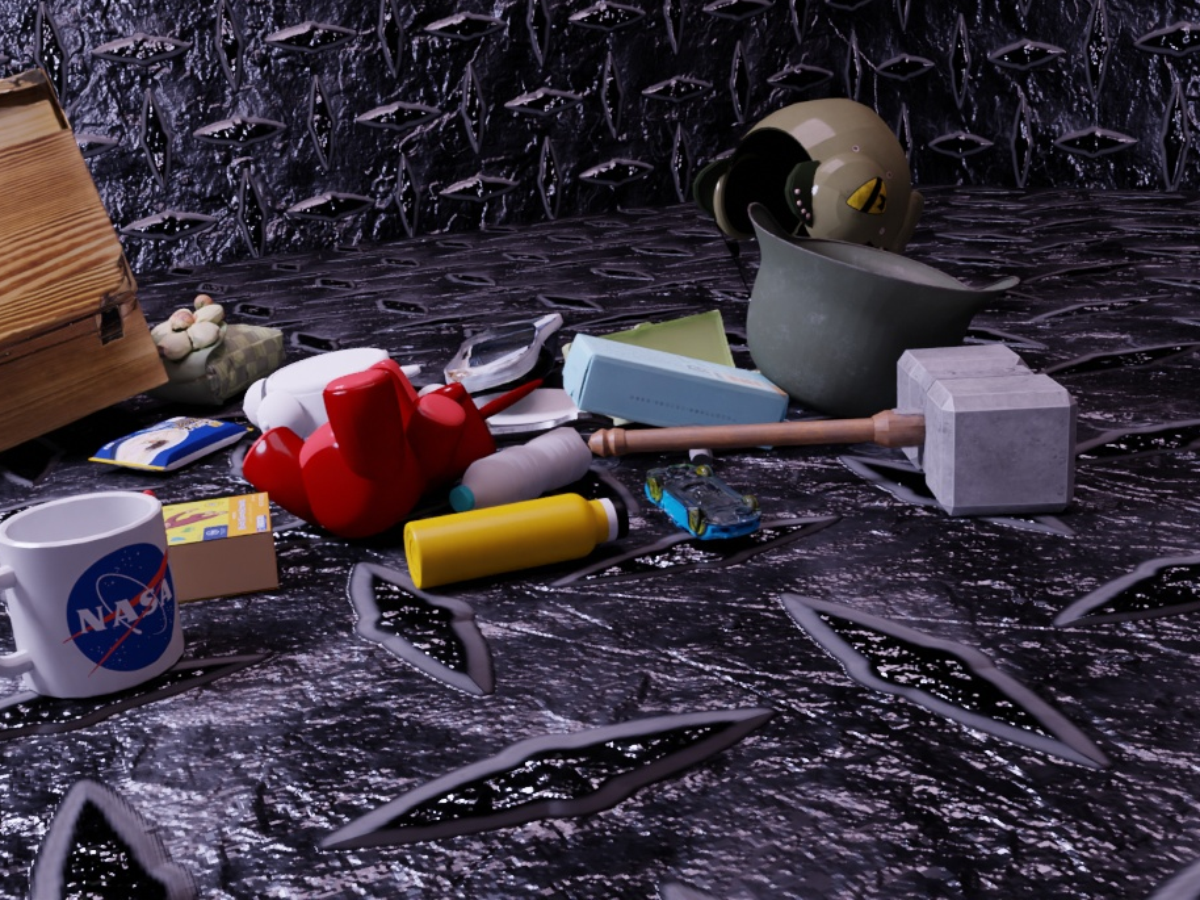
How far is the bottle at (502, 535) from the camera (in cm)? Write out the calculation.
Endpoints: (407, 562), (627, 518)
Physical size ~ 14.6 cm
Apparent size = sqrt((627 - 407)**2 + (562 - 518)**2) = 224 px
Focal length ~ 1200 px
Distance = focal length * physical size / apparent size = 1200 * 14.6 / 224 = 78.2 cm
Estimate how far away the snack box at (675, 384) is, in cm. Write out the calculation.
Endpoints: (563, 367), (786, 416)
Physical size ~ 19.0 cm
Apparent size = sqrt((786 - 563)**2 + (416 - 367)**2) = 228 px
Distance = focal length * physical size / apparent size = 1200 * 19.0 / 228 = 100.0 cm
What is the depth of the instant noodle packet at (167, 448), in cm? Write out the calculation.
Endpoints: (89, 458), (247, 428)
Physical size ~ 15.2 cm
Apparent size = sqrt((247 - 89)**2 + (458 - 428)**2) = 161 px
Distance = focal length * physical size / apparent size = 1200 * 15.2 / 161 = 113.3 cm
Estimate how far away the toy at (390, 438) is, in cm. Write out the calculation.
Endpoints: (324, 529), (534, 381)
Physical size ~ 19.4 cm
Apparent size = sqrt((534 - 324)**2 + (529 - 381)**2) = 257 px
Distance = focal length * physical size / apparent size = 1200 * 19.4 / 257 = 90.6 cm
